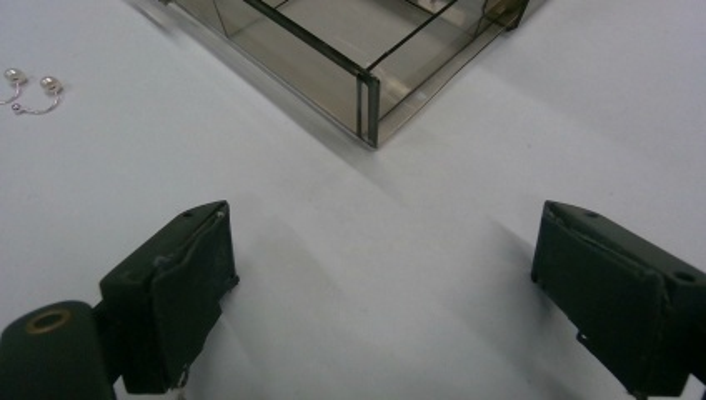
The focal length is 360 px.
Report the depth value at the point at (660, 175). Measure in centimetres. 11.5
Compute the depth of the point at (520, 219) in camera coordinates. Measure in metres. 0.108
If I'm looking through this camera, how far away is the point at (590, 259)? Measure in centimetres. 6.8
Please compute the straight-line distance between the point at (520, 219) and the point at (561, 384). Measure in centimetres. 4.4
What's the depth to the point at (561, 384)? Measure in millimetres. 88
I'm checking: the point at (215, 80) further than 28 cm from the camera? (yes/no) No
